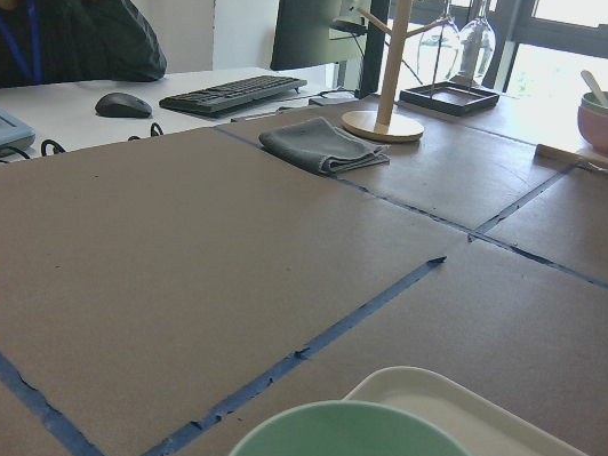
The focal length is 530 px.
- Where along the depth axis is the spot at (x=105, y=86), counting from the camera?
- Approximately 128.1 cm
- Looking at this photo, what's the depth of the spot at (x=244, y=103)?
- Approximately 122.6 cm
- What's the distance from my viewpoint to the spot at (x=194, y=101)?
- Approximately 114.4 cm
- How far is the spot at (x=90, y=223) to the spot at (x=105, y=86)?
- Approximately 93.8 cm
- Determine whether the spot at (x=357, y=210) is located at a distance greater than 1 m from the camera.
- No
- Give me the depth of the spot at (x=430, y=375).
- Approximately 30.5 cm
